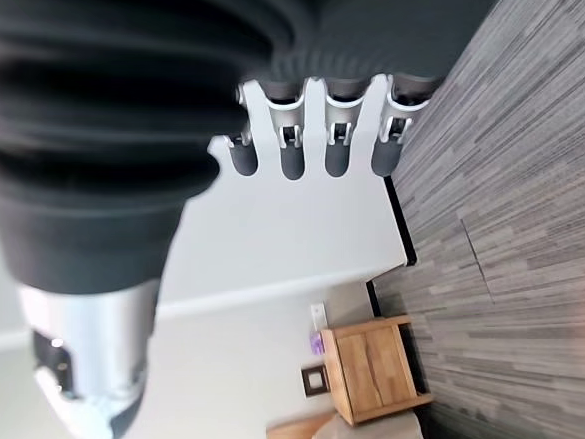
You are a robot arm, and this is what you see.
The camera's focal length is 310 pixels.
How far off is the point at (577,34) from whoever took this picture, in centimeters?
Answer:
I'd estimate 66.8 centimeters.
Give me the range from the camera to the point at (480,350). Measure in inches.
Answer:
Looks like 40.1 inches.
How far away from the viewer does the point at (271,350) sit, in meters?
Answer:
About 1.511 meters from the camera.
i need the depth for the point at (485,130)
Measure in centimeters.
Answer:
It's about 91.6 centimeters away.
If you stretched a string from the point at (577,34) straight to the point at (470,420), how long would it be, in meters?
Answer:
Around 1.162 meters, point to point.
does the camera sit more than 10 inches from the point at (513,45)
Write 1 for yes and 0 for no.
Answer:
1
